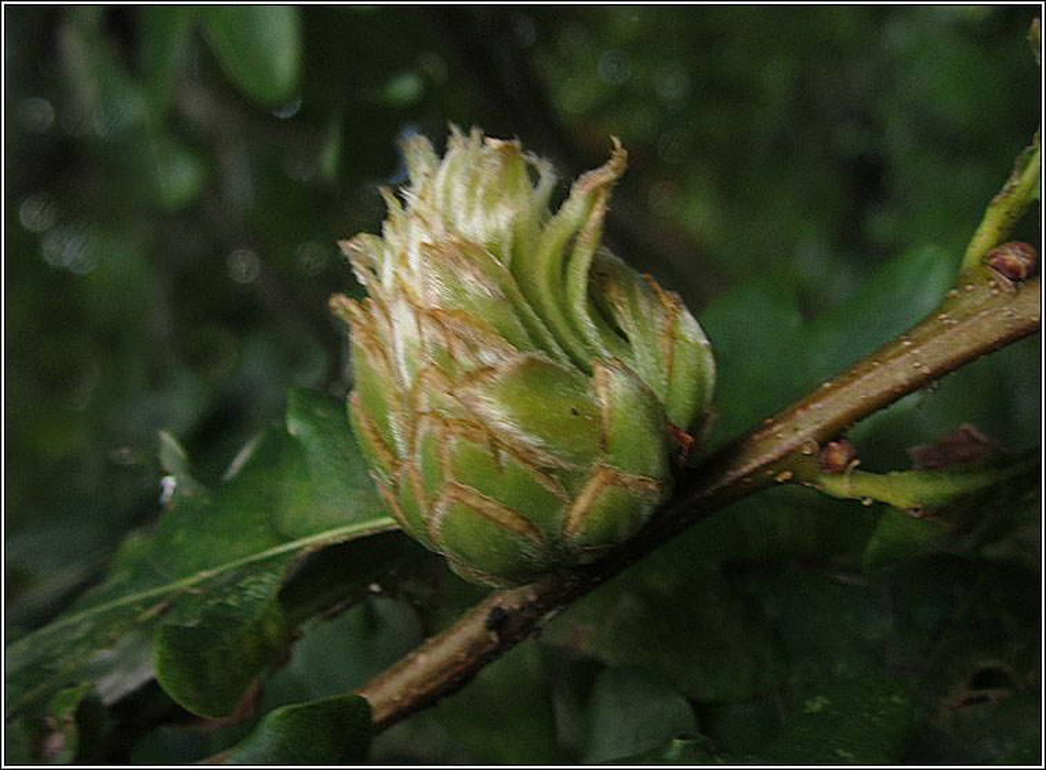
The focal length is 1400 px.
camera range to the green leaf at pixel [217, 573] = 8 centimetres
